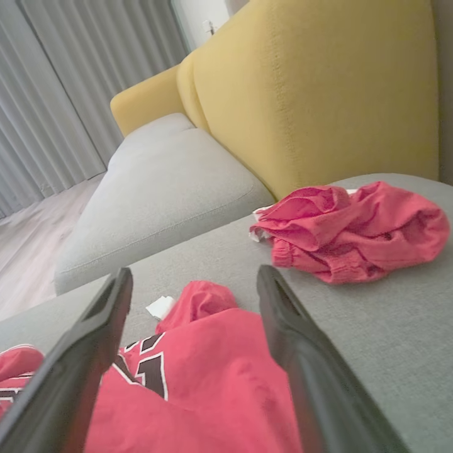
What's the grasp width for the red garment at (x=353, y=236), in cm? Round it. Answer: About 9 centimetres, judging by the image.
Which has the larger depth value, the red garment at (x=353, y=236) or the yellow backrest at (x=308, y=90)? Answer: The yellow backrest is the farther one.
